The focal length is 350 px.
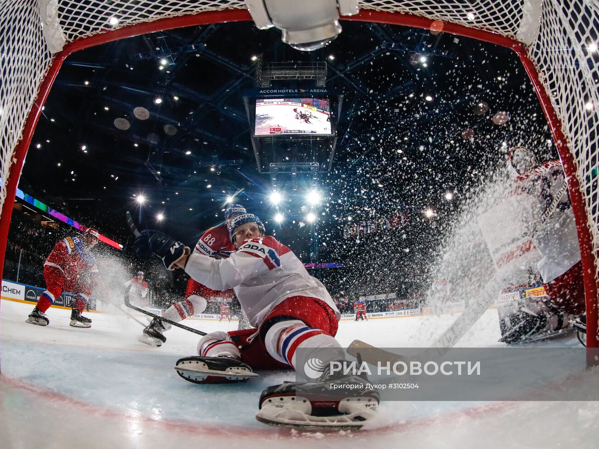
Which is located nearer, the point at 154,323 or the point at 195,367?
the point at 195,367

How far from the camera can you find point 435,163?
10052mm

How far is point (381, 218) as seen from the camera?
12.9m

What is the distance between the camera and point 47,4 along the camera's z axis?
136cm

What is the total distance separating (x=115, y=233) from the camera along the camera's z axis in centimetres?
1190

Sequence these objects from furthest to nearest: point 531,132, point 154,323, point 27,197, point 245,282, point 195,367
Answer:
point 531,132, point 27,197, point 154,323, point 245,282, point 195,367

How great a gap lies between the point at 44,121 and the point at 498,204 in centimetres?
892

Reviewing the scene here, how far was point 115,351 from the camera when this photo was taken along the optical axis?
224 centimetres

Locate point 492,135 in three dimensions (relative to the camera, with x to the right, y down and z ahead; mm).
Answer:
(4679, -2147, 8506)

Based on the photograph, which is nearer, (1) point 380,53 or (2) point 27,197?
(1) point 380,53

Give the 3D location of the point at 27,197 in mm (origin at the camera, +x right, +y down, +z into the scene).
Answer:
(-6487, -655, 8255)

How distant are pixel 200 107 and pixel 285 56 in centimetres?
236

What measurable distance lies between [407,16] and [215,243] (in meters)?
2.30

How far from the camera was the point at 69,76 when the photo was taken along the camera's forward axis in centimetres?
672

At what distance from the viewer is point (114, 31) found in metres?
1.43

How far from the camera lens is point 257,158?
6.88m

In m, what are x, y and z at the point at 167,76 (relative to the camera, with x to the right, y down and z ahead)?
(-2.60, -2.93, 6.85)

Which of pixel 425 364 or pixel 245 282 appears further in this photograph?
pixel 245 282

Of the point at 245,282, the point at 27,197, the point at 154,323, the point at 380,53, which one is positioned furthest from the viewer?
the point at 27,197

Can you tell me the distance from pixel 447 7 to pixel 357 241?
43.2ft

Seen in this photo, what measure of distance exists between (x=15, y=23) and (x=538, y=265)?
10.2 feet

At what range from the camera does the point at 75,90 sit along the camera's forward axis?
7124 millimetres

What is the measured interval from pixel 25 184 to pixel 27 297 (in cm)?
353
